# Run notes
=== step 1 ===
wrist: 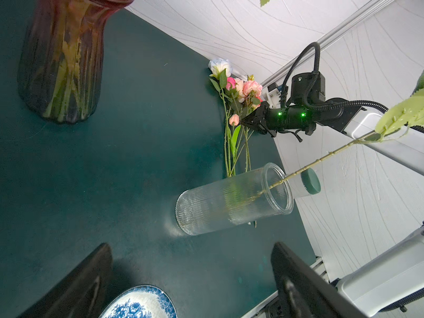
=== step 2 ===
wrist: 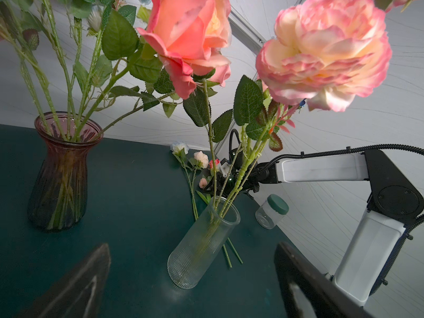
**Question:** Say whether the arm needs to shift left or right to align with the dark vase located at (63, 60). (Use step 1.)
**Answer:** left

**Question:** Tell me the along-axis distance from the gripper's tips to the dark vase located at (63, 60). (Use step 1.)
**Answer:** 17.2cm

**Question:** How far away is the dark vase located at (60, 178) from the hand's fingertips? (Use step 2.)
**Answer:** 33.1cm

